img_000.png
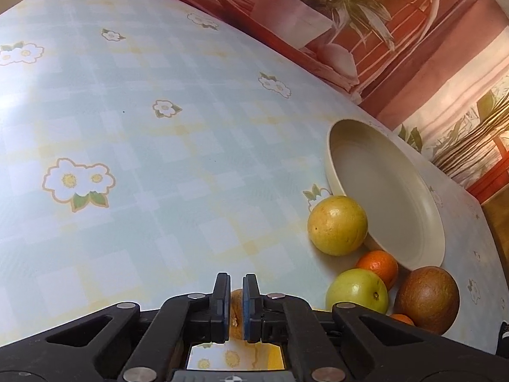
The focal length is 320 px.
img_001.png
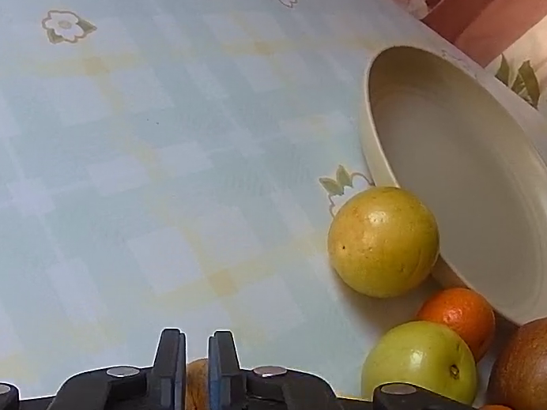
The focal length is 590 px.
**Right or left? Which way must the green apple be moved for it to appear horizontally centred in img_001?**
Left

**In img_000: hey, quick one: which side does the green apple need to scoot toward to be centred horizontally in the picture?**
Left

